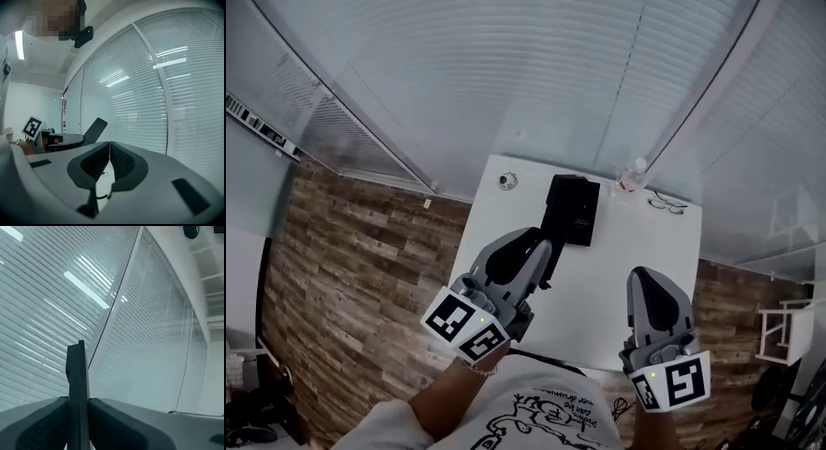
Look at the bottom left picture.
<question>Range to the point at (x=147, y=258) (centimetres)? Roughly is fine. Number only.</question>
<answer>94</answer>
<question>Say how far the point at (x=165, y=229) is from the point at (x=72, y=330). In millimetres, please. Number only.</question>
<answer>1550</answer>
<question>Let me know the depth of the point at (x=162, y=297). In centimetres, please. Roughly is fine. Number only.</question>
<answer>105</answer>
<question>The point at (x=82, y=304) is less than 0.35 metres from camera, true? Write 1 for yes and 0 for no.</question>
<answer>0</answer>
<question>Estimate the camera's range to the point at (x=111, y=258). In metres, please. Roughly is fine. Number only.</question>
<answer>0.67</answer>
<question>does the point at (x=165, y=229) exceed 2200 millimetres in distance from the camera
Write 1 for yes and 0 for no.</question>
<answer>0</answer>
